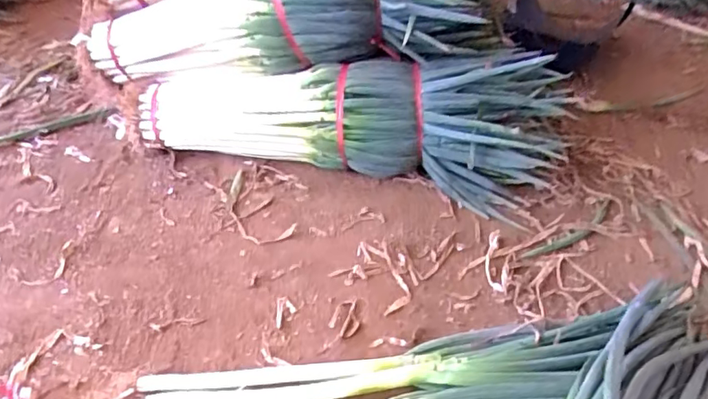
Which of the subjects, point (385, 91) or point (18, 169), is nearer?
point (385, 91)

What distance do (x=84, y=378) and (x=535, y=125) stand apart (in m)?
0.95

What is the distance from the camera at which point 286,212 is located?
1.08 m

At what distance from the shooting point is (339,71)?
1133 millimetres

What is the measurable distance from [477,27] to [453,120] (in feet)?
0.64

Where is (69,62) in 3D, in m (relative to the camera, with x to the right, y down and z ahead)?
(-0.836, -0.400, 1.608)

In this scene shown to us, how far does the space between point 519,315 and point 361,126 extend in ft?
1.56

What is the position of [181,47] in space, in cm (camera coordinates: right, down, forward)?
(-39.4, -34.8, 125.3)

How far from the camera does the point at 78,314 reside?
0.91m

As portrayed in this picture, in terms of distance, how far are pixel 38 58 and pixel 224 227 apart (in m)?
1.07

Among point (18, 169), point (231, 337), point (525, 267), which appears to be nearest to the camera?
point (231, 337)

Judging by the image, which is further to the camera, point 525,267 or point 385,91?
point 385,91

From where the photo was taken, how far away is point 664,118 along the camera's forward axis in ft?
4.98

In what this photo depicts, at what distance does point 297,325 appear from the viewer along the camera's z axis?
891mm

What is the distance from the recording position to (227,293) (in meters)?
0.93

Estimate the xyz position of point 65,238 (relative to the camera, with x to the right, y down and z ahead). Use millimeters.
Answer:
(-550, 74, 1045)

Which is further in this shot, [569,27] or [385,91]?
[569,27]

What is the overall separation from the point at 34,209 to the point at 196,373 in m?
0.57

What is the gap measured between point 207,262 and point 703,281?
905mm

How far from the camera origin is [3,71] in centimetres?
159.2

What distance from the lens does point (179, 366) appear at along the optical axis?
0.83 m

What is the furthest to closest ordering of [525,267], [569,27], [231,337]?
[569,27], [525,267], [231,337]

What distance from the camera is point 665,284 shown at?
89.6 centimetres
